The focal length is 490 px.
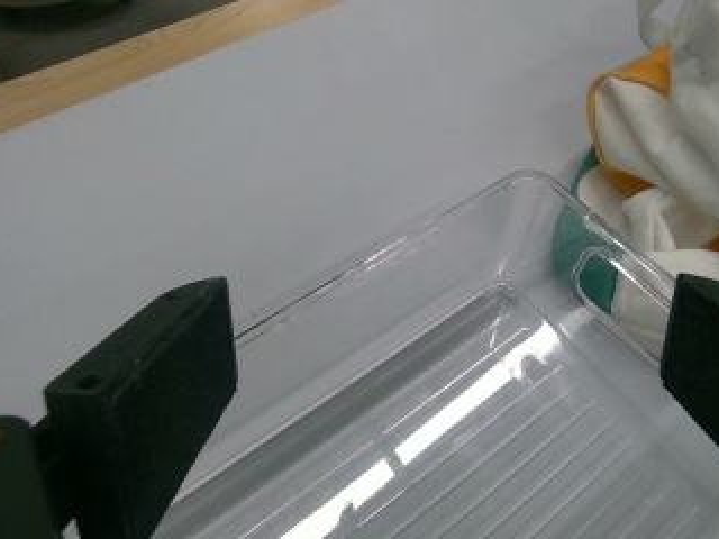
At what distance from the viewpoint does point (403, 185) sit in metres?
0.280

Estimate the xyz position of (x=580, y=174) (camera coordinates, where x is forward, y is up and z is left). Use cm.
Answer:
(26.7, 5.4, -12.6)

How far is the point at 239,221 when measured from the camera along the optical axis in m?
0.274

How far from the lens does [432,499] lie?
0.186 metres

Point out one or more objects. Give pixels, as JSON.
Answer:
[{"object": "clear plastic tray", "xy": [506, 380]}]

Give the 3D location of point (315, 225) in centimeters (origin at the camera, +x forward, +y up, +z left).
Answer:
(26.8, 2.4, 2.3)

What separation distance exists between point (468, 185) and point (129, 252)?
189mm

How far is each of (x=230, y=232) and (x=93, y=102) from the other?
0.161 meters

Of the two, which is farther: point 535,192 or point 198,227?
point 198,227

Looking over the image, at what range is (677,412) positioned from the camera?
19.5 centimetres

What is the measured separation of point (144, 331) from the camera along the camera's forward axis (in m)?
0.077

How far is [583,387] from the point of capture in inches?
8.03

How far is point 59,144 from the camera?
320 millimetres

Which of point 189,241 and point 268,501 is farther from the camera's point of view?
point 189,241

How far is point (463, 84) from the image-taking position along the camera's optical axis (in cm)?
32.8

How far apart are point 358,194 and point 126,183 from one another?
13.8cm

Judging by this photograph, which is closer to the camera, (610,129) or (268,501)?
(268,501)

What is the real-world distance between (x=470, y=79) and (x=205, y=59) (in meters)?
0.192
